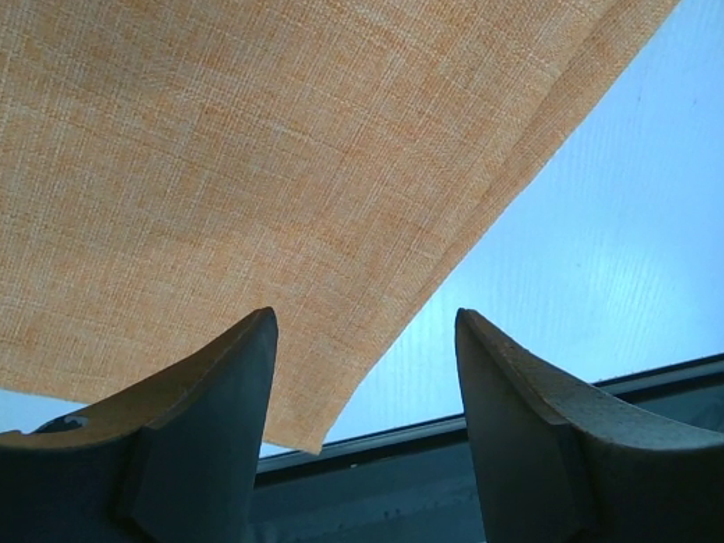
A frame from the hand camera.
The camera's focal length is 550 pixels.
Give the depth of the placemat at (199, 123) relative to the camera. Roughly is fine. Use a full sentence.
From the viewpoint of this photo, the placemat at (199, 123) is 0.21 meters away.
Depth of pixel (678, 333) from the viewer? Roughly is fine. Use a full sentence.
The picture puts pixel (678, 333) at a depth of 0.36 meters.
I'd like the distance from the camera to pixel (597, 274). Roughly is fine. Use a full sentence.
The scene depth at pixel (597, 274) is 0.31 meters.
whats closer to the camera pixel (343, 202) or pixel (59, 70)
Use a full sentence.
Of pixel (59, 70) and pixel (343, 202), the one nearer the lens is pixel (59, 70).
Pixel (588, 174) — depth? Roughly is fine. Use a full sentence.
From the lens, pixel (588, 174) is about 0.27 meters away.
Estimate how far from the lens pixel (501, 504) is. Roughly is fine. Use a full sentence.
The distance from the camera to pixel (501, 504) comes out to 0.10 meters.
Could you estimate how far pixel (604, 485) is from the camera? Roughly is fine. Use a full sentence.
The estimated depth of pixel (604, 485) from the camera is 0.05 meters.
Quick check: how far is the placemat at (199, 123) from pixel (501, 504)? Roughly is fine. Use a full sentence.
From the placemat at (199, 123) to pixel (501, 504) it is 0.17 meters.
